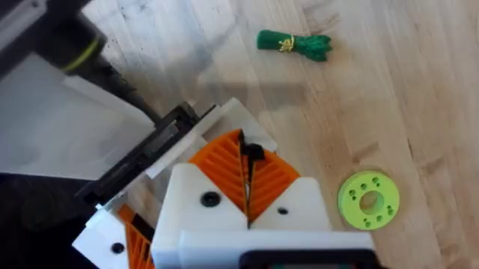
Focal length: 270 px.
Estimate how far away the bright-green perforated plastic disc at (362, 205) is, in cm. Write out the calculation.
True span ≈ 8.8 cm
Edge pixels: (347, 221), (390, 178)
Apparent span = √((390 − 347)² + (221 − 178)²) = 61 px
Depth = focal length × true span ÷ apparent span = 270 × 8.8 ÷ 61 = 39.0 cm
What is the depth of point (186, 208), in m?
0.132
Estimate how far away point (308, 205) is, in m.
0.147
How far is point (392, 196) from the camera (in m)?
0.400
